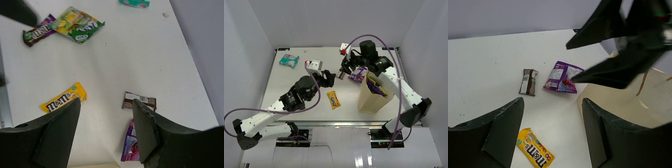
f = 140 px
The range from the camera to the small bar at (36, 31) is 44.5 cm.
From the viewpoint of this photo, the green-yellow bag at (77, 24) is 45.6 cm away.
A string stretched from the green-yellow bag at (77, 24) to the small bar at (36, 31) would measure 13.3 cm.
The surface at (192, 34) is more remote from the camera than the surface at (107, 111) by 11.1 cm.
